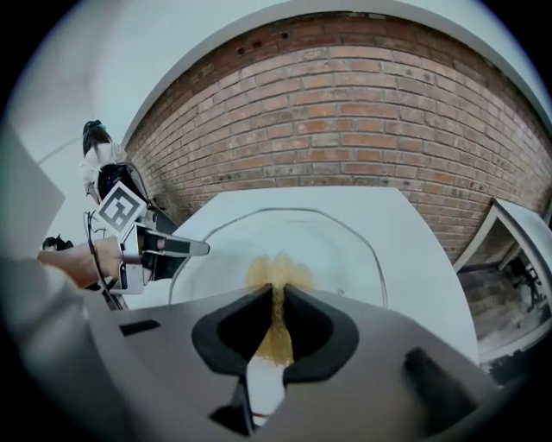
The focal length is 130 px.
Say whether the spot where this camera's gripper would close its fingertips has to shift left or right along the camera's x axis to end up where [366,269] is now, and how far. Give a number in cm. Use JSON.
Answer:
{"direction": "right", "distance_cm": 16.9}

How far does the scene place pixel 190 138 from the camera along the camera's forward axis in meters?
0.65

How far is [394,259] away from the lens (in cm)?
20.1

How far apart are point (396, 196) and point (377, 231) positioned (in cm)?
22.2

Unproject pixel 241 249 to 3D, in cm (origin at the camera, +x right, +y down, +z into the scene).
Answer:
(-8.9, 7.0, 30.2)

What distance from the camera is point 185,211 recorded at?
1155mm

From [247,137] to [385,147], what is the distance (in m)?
0.61

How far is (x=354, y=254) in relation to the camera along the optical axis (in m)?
0.23

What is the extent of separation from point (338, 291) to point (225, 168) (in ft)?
2.59

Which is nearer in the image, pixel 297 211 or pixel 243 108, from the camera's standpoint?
pixel 297 211

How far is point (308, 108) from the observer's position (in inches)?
16.39

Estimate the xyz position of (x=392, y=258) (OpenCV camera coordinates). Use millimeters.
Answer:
(224, 74, 204)

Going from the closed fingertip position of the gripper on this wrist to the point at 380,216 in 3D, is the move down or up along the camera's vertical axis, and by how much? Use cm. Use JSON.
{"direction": "up", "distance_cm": 6.5}

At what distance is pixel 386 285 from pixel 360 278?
0.05 meters

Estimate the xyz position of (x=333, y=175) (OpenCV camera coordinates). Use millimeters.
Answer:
(253, -207, 555)

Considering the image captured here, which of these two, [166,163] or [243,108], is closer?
[243,108]

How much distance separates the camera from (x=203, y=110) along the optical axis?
517 mm

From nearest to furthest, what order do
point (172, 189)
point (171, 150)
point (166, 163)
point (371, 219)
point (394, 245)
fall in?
point (394, 245)
point (371, 219)
point (171, 150)
point (166, 163)
point (172, 189)

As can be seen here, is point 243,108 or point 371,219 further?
point 243,108

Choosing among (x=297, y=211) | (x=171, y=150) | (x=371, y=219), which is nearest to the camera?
(x=371, y=219)

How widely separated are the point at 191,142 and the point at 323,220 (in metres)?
0.89

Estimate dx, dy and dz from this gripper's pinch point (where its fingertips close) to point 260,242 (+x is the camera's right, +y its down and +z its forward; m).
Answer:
(-0.037, -0.001, 0.207)

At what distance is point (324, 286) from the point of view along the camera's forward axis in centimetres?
20.0

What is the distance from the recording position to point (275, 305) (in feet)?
0.35

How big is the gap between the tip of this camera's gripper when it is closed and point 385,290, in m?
0.20

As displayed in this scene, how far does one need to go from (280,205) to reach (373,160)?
44.6cm

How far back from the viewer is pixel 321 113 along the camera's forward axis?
0.41 meters
